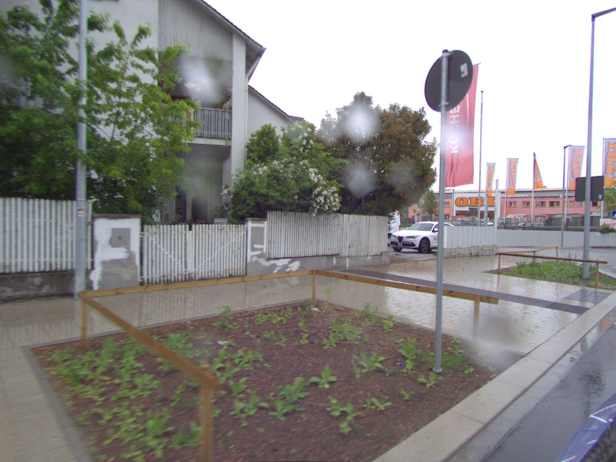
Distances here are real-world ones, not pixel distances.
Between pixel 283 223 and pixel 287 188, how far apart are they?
3.05 ft

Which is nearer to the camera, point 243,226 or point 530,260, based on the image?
point 243,226

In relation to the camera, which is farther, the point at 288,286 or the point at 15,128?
the point at 288,286

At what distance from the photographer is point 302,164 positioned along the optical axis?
10.8 metres

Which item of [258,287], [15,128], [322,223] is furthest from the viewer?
[322,223]

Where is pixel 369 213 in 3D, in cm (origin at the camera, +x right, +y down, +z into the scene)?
(201, -54, 1264)

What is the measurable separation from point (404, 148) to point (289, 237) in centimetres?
447

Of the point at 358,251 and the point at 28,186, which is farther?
the point at 358,251

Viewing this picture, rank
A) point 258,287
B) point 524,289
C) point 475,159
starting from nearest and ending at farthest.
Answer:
point 258,287 → point 524,289 → point 475,159

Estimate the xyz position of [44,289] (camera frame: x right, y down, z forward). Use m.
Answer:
(-4.45, 0.96, 6.32)

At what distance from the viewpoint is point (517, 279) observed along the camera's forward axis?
1070 cm

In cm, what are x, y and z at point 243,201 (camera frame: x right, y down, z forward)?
(-165, -73, 978)

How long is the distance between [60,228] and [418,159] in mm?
9443

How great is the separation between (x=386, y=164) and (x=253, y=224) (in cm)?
508

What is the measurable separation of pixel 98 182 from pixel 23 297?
9.74 feet

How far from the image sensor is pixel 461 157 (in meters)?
16.9

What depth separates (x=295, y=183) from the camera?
1001 cm

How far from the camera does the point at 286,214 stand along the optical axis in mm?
10075

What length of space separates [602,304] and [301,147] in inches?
295

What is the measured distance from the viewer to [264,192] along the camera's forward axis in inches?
367

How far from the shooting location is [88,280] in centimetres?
671

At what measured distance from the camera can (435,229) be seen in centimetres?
2021

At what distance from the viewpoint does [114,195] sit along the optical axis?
856cm
